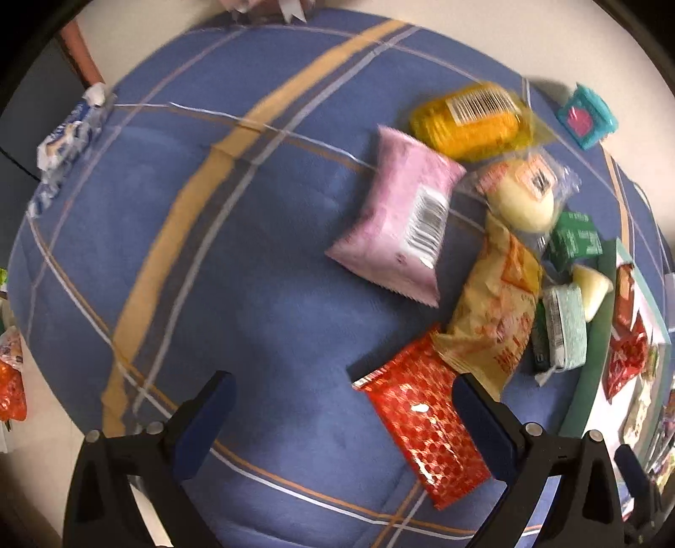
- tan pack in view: yes
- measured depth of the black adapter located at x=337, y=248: not visible
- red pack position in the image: x=425, y=426
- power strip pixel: no power strip visible
